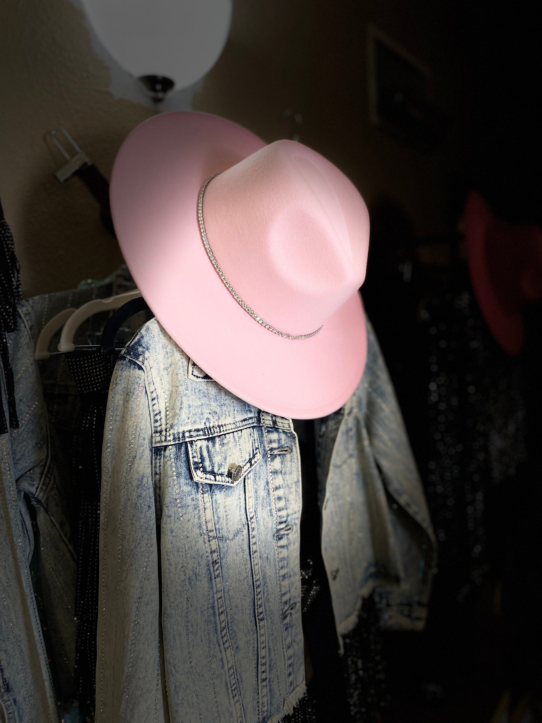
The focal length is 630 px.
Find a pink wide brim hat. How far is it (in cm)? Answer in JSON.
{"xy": [201, 290], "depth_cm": 71.6}
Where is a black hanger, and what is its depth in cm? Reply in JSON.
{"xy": [119, 322], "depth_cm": 71.2}
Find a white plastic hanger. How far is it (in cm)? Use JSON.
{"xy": [88, 314], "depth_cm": 74.6}
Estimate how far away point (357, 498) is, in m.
1.01
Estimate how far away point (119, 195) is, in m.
0.69
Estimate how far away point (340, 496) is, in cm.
96.4
